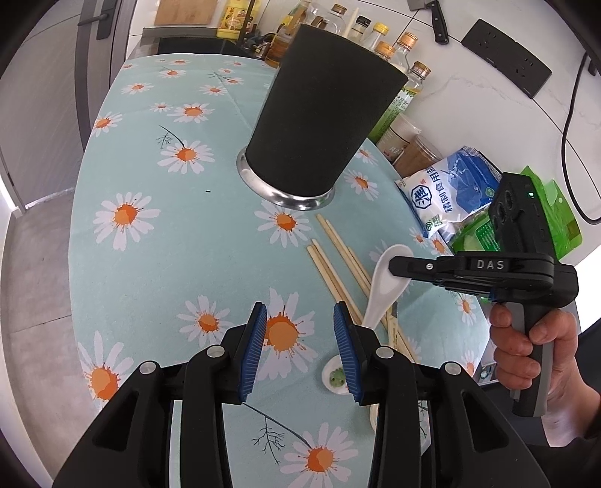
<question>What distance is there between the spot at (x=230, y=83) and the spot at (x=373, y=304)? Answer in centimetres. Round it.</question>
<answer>45</answer>
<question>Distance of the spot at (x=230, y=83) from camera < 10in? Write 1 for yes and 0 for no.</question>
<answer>0</answer>
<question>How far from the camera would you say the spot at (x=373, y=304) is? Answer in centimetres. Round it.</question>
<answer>20</answer>
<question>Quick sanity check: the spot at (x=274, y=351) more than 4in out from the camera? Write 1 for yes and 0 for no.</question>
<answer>1</answer>
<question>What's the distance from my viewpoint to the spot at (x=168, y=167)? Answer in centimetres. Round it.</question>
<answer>19</answer>
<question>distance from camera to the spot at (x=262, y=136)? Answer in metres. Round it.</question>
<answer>0.19</answer>
